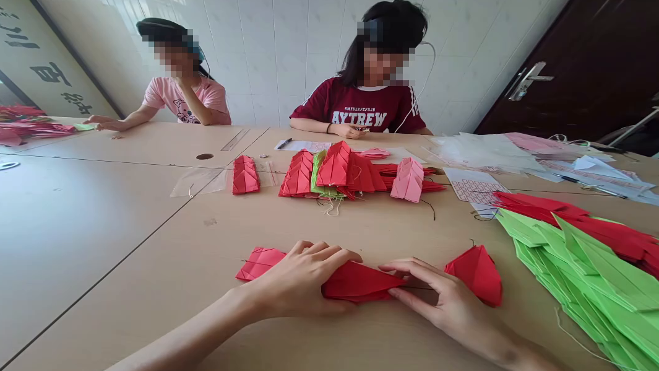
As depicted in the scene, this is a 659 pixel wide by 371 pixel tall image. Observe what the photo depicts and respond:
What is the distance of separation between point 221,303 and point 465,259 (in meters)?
0.334

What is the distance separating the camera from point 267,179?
48.9cm

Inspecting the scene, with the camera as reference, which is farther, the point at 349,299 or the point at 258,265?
the point at 258,265

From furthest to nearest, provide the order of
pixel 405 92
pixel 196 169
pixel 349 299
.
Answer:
pixel 405 92 → pixel 196 169 → pixel 349 299

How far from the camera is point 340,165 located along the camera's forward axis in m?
0.428

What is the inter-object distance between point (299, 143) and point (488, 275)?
2.165 ft

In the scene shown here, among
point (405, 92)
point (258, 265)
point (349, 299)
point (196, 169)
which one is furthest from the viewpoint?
point (405, 92)

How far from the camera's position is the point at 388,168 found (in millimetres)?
558

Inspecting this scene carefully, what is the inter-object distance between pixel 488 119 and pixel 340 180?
2.357 m

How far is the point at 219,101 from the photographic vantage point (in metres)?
0.877

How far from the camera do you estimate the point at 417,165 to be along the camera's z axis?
0.551 meters

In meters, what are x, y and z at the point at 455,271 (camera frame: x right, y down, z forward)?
(0.171, 0.156, 0.308)

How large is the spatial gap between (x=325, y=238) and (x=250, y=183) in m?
0.242

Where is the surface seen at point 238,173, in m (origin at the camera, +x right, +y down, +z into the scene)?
(-0.234, -0.041, 0.472)

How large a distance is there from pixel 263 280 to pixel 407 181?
400 millimetres

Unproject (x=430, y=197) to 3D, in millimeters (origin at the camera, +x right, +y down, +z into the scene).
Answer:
(230, 35, 494)

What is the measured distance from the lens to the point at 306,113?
867 mm

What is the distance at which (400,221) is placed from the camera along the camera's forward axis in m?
0.406

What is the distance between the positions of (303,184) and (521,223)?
0.391 metres

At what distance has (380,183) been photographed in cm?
46.9

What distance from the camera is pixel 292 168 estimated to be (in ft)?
1.576

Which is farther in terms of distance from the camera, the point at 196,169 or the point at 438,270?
the point at 196,169
